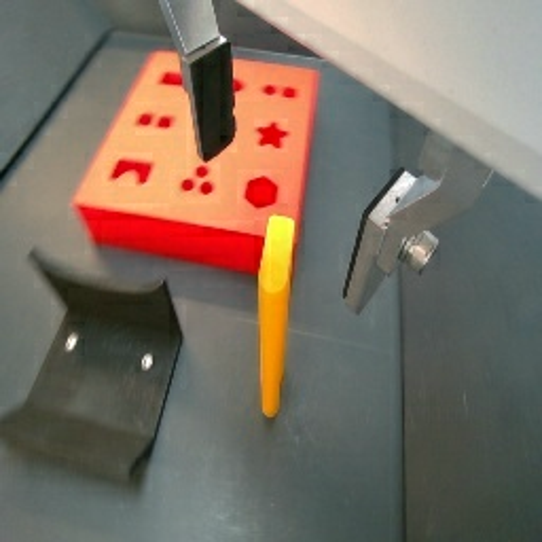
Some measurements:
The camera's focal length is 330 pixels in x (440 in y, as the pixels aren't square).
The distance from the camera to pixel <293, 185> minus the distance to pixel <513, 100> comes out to 0.282 metres.
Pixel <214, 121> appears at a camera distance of 0.155 metres.
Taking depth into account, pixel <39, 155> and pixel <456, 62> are 0.513 metres apart.
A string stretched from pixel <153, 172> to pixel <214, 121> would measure 0.220 metres.
